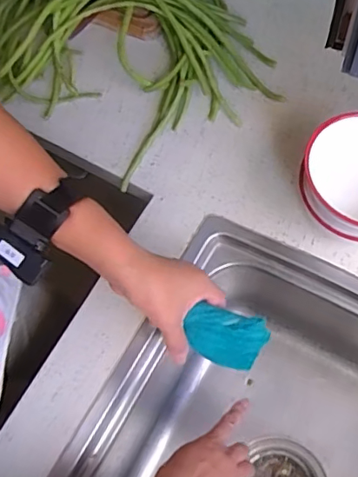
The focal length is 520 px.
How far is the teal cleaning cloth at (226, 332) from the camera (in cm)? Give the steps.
Opposite edges: (183, 318), (268, 342)
Real span ≈ 8.7 cm
Span in pixels = sqrt((268 - 183)^2 + (342 - 318)^2) = 88 px
Distance from the camera = focal length * real span / span in pixels = 520 * 8.7 / 88 = 51.4 cm
